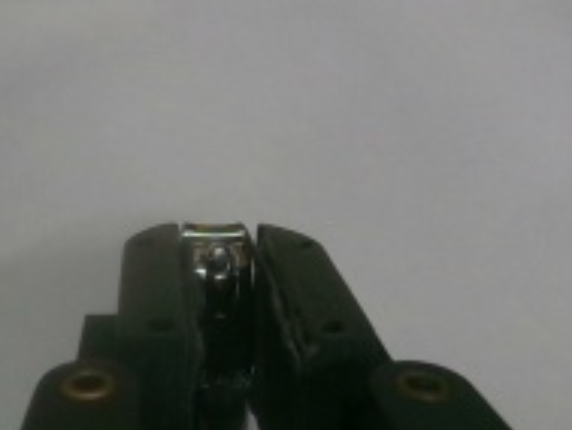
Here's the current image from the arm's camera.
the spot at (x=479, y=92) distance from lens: 9 in
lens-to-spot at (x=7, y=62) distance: 6 in
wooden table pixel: no wooden table in this image
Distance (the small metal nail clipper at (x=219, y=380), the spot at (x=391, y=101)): 5 in
